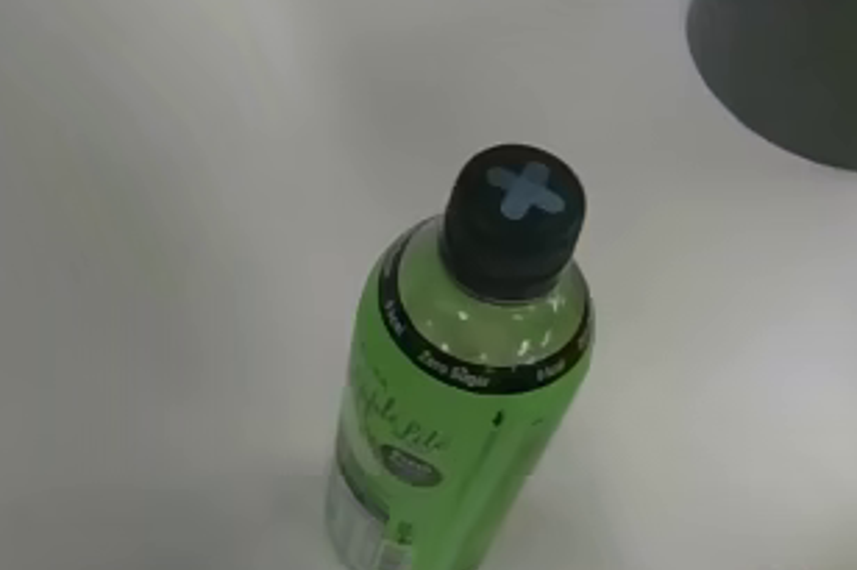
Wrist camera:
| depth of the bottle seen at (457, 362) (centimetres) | 26.4 |
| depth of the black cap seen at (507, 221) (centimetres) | 23.9 |
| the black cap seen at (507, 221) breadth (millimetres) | 29 |
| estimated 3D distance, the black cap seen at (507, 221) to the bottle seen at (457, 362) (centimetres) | 4.2 |
